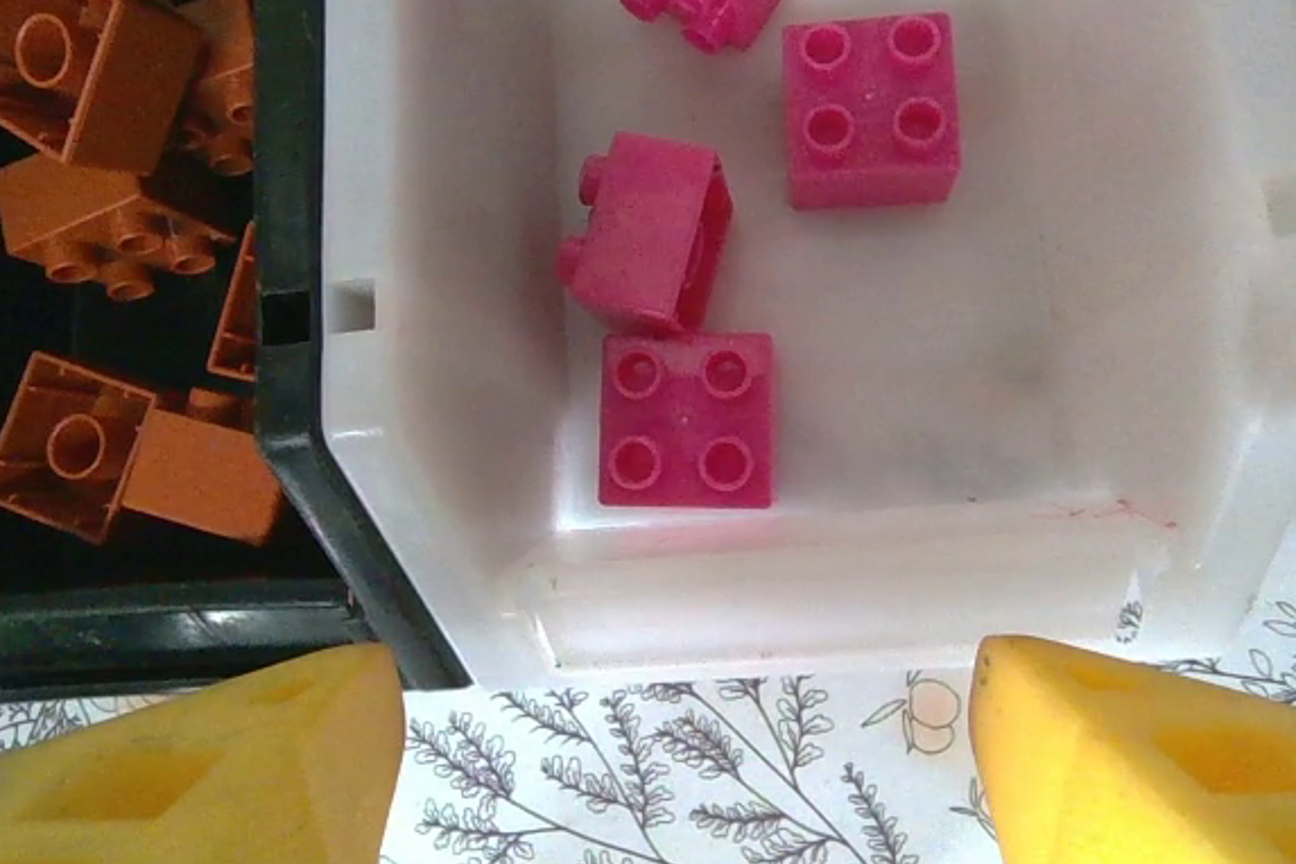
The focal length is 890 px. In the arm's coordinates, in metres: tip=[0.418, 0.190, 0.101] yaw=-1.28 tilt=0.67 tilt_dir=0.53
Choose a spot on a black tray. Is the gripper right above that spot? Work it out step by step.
Black tray: pixel (292, 80)
Where the gripper would land: (736, 640)
Gap right in the image ≈ -0.054 m
Gap up in the image ≈ 0.078 m
Image right, in the arm's axes = (cos(yaw), sin(yaw)) = (cos(-1.28), sin(-1.28)) = (0.287, -0.958)
Image up, in the arm's axes = (-sin(yaw), cos(yaw)) = (0.958, 0.287)
Move = gap right × image right + gap up × image up = -0.054 × (0.287, -0.958) + 0.078 × (0.958, 0.287) = (0.059, 0.074) m
Target = tip + move = (0.418, 0.190) + (0.059, 0.074) = (0.477, 0.264) m
Distance to move = √(0.059² + 0.074²) = 0.095 m
Lined up (within 0.02 m)? 0.095 ≥ 0.02, so no
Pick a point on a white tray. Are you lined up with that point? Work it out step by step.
White tray: pixel (1032, 329)
Where the gripper would land: (736, 640)
Gap right in the image ≈ 0.055 m
Gap up in the image ≈ 0.055 m
Image right, in the arm's axes = (cos(yaw), sin(yaw)) = (cos(-1.28), sin(-1.28)) = (0.287, -0.958)
Image up, in the arm's axes = (-sin(yaw), cos(yaw)) = (0.958, 0.287)
Move = gap right × image right + gap up × image up = 0.055 × (0.287, -0.958) + 0.055 × (0.958, 0.287) = (0.068, -0.037) m
Target = tip + move = (0.418, 0.190) + (0.068, -0.037) = (0.486, 0.153) m
Distance to move = √(0.068² + (-0.037)²) = 0.077 m
Lined up (within 0.02 m)? 0.077 ≥ 0.02, so no
